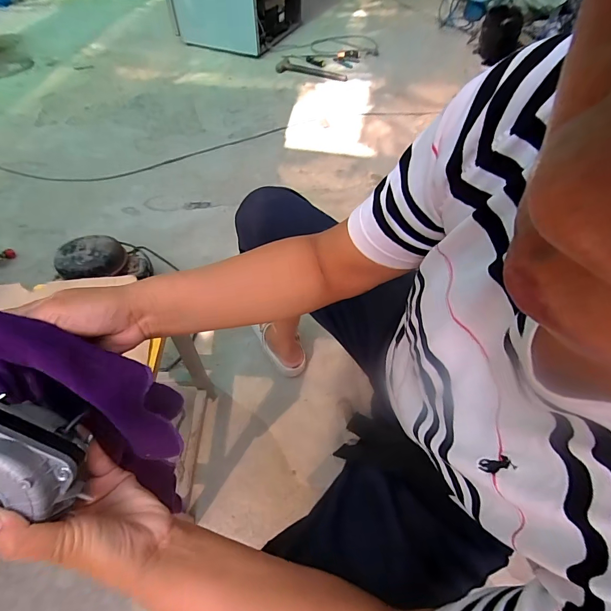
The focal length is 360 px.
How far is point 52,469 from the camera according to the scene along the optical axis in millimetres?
231

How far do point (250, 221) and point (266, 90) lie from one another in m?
1.43

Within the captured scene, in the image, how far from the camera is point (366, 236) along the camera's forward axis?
33.9 centimetres

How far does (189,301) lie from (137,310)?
4.7 cm

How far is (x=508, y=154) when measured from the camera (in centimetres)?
22.7

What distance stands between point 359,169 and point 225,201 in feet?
1.73

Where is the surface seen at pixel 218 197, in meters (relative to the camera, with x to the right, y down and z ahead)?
(-0.329, -0.404, 1.348)

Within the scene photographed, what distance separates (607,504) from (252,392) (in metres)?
0.81

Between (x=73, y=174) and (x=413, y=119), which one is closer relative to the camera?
(x=73, y=174)

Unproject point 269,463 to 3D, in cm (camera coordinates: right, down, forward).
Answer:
(-8.5, 36.5, 83.4)

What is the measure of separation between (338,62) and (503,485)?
6.979 ft

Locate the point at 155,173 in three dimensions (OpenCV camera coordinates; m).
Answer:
(-0.594, -0.517, 1.397)

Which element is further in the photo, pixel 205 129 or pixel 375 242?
pixel 205 129

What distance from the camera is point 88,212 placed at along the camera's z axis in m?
1.29

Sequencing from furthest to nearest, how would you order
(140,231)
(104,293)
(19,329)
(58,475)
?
(140,231) → (104,293) → (19,329) → (58,475)

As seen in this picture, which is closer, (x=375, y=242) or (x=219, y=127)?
(x=375, y=242)

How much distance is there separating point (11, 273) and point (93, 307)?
120.7 centimetres

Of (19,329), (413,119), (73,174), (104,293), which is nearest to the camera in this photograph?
(19,329)

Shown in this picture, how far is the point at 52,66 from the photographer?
5.972 feet

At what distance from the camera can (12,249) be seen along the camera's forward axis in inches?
46.00

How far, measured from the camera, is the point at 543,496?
0.684 feet

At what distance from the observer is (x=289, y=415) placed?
2.980 feet

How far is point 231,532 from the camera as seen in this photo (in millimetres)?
758
